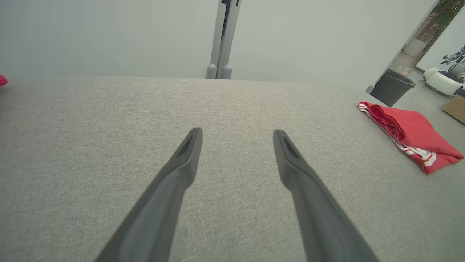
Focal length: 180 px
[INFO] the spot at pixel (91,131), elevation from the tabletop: 0 mm
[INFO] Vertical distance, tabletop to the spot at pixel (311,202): 135 mm
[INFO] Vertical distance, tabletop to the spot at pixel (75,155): 0 mm
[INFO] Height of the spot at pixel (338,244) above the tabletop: 139 mm
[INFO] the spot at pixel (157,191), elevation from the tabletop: 124 mm
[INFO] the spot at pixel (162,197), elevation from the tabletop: 124 mm
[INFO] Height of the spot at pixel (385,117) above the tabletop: 22 mm
